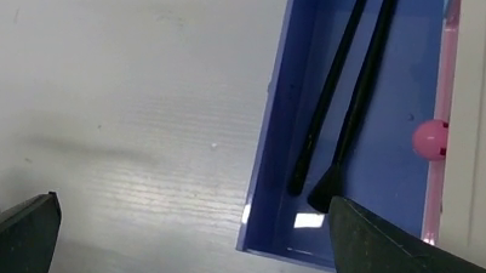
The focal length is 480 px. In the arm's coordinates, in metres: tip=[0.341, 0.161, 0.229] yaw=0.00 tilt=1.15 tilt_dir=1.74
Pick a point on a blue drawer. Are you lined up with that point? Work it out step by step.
Blue drawer: pixel (281, 89)
Going straight down, the gripper lands at: (303, 242)
Gap right in the image ~ 0.001 m
Gap up in the image ~ 0.094 m
Image right, in the arm's axes = (cos(yaw), sin(yaw)) = (cos(0.00), sin(0.00)) = (1.000, 0.000)
Image up, in the arm's axes = (-sin(yaw), cos(yaw)) = (0.000, 1.000)
Move = gap right * image right + gap up * image up = 0.001 * (1.000, 0.000) + 0.094 * (0.000, 1.000) = (0.001, 0.094) m
New position = tip + move = (0.341, 0.161) + (0.001, 0.094) = (0.342, 0.255) m
Distance to move = sqrt(0.001**2 + 0.094**2) = 0.094 m
Lined up (within 0.02 m)? 0.094 >= 0.02, so no
